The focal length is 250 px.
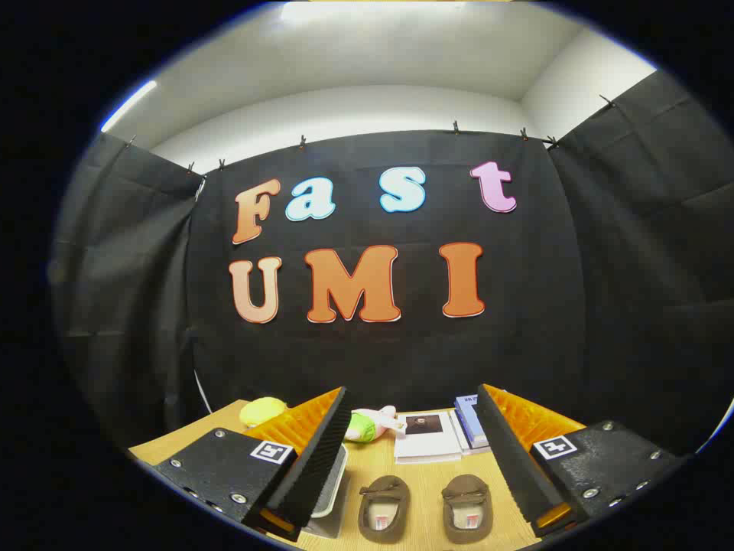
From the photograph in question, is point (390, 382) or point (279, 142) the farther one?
point (279, 142)

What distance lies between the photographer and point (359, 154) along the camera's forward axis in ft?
3.375

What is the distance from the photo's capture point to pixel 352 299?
35.99 inches

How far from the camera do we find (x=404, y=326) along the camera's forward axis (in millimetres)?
878

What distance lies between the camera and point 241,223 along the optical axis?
3.484 feet

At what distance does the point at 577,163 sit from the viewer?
75.7 cm

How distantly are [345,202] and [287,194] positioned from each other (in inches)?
11.58

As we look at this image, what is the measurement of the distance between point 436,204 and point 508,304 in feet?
1.738

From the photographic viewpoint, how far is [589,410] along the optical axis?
0.559m

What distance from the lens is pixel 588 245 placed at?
0.735 metres

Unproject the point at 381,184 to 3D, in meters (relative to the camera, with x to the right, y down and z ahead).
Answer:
(0.048, -0.434, 0.976)

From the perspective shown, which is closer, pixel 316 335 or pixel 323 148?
pixel 316 335

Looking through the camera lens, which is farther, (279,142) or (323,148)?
(279,142)

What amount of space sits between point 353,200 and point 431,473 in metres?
1.068

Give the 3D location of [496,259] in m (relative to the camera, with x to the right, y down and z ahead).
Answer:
(0.489, -0.074, 0.862)

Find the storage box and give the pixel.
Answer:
[326, 490]

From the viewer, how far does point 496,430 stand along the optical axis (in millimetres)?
84

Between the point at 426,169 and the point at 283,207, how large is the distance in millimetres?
644
